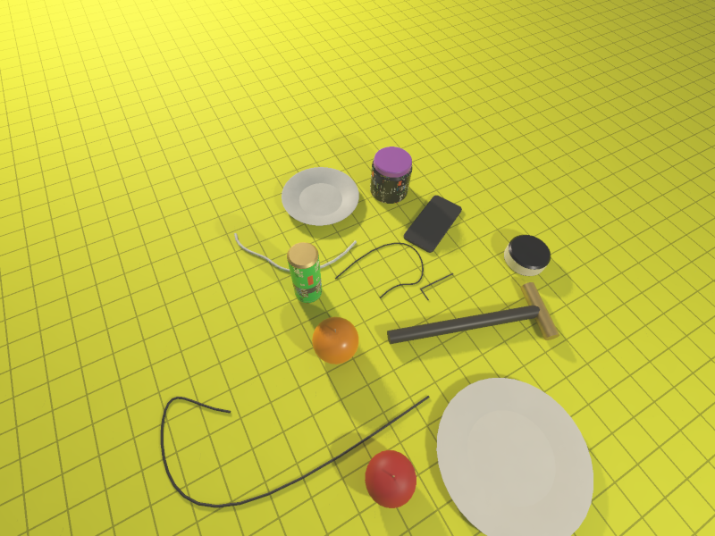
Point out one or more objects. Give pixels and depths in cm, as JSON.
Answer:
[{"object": "plate", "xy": [514, 460], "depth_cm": 61.6}, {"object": "jar", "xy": [391, 174], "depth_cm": 81.1}, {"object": "hammer", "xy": [484, 321], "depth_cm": 71.8}]

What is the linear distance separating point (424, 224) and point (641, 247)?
18.44 inches

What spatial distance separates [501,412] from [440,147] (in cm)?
64.1

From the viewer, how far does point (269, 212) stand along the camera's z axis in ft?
2.842

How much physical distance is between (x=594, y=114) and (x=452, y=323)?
801mm

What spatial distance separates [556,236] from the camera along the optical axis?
0.856m

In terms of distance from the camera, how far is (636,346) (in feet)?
2.387

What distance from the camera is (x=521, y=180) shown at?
0.940 meters

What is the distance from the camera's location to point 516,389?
2.182 ft

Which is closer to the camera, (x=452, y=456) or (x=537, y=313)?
(x=452, y=456)

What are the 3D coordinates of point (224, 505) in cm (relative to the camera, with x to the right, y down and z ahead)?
(-19.4, 34.6, 57.3)

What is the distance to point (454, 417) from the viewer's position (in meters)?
0.639

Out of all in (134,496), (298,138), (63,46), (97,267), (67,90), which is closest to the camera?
(134,496)

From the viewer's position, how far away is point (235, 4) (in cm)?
133.4

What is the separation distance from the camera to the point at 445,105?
3.547 feet

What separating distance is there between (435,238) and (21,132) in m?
1.046

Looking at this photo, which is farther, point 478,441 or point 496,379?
point 496,379

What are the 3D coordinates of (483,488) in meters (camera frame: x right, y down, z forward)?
(0.192, 0.334, 0.595)
